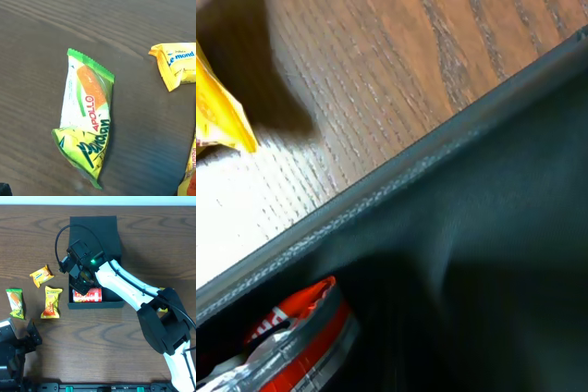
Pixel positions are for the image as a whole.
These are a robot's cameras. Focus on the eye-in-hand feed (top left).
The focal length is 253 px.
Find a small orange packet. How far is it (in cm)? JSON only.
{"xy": [188, 63], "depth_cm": 28.2}
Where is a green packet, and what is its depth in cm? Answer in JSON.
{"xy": [83, 116], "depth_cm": 21.4}
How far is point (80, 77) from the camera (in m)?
0.23
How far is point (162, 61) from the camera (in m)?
0.29
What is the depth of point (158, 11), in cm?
37.6
